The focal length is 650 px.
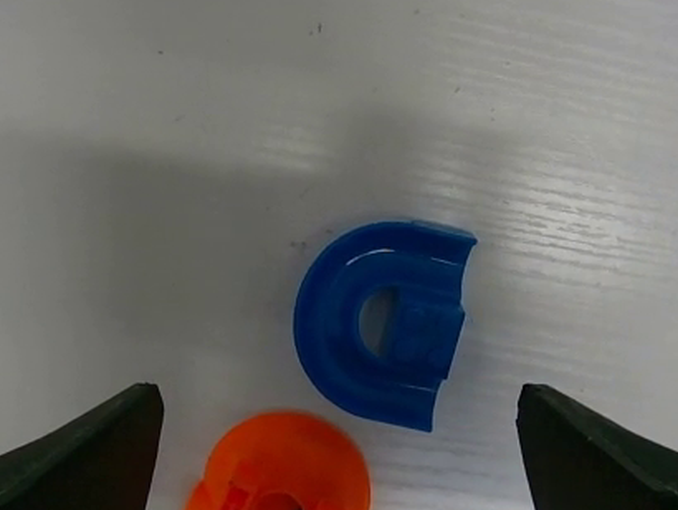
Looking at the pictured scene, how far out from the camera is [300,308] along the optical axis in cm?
15.9

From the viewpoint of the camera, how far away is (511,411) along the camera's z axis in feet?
0.572

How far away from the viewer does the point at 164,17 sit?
15.9 cm

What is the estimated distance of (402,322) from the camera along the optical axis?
15.5cm

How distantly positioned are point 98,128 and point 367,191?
0.225 ft

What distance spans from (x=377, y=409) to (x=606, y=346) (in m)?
0.064

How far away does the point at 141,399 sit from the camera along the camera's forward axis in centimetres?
13.3

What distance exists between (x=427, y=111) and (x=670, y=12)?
2.40 inches

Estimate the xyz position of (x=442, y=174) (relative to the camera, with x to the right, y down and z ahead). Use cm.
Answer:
(2.6, -2.0, 16.3)

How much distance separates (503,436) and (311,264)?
0.233 ft

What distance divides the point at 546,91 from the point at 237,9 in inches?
3.01

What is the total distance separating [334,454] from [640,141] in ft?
0.367

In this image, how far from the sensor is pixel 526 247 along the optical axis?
0.166m

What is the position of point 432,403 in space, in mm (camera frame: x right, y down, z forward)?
(23, 37, 160)

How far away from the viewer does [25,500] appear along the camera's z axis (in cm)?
8.4

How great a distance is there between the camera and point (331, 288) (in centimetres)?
15.7

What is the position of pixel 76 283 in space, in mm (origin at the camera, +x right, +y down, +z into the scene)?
(-69, 8, 172)

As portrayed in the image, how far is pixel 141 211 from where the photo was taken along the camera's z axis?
0.168 m
